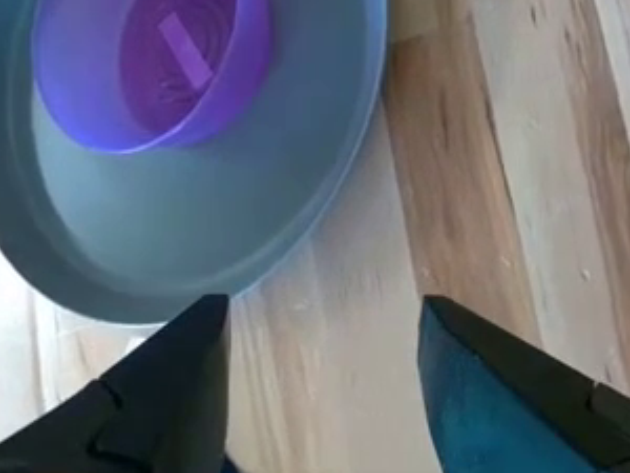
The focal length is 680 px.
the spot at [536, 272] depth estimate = 0.26 m.
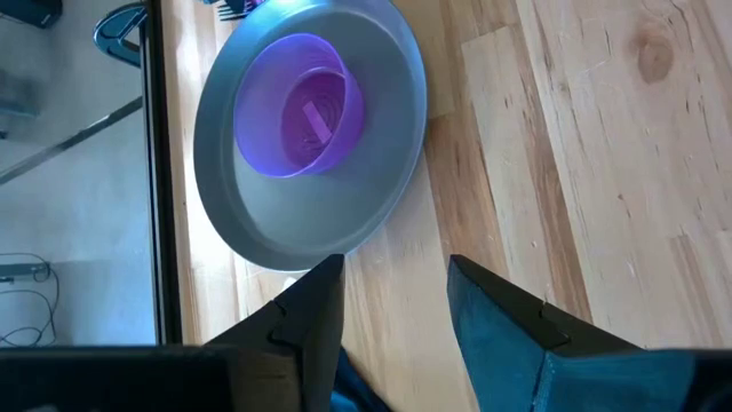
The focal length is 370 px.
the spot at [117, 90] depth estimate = 2.23 m.
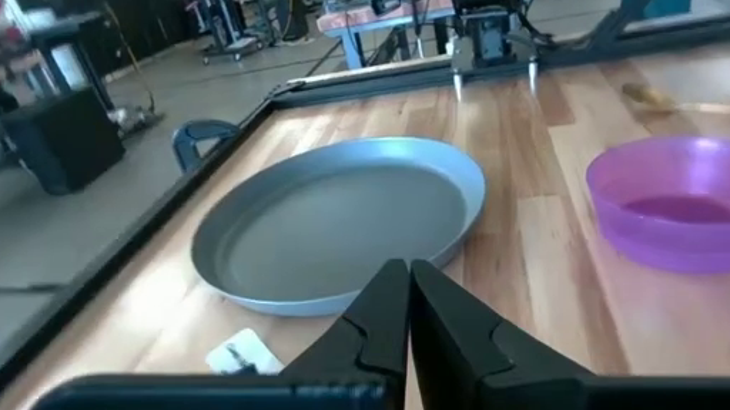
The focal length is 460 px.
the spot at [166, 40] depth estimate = 4.86 m.
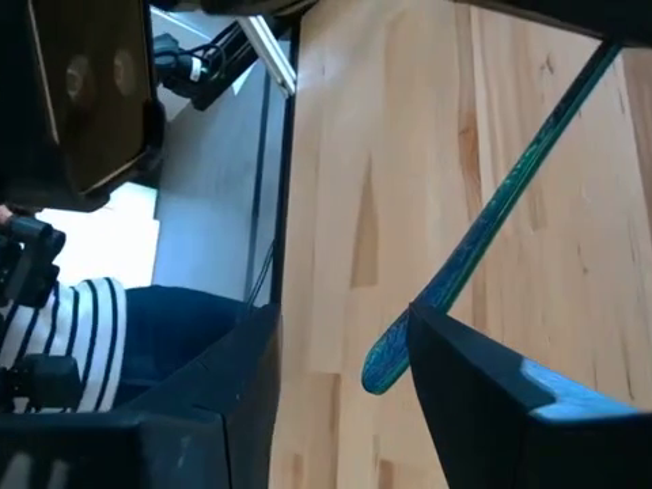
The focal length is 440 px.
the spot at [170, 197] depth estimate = 2.88 m.
